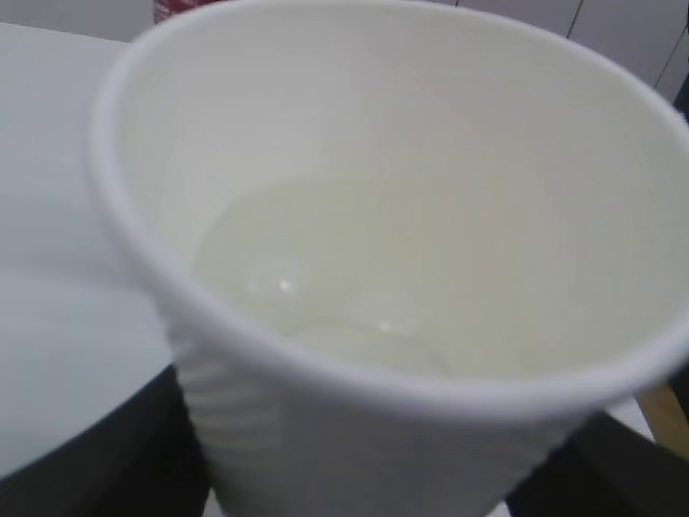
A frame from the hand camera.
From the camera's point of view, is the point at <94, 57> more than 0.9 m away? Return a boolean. false
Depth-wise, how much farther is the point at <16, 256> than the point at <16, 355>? 0.047 m
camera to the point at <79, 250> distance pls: 0.274 m
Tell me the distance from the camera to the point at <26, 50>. 0.459 m
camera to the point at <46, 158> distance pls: 0.335 m
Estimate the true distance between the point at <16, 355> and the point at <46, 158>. 0.166 m
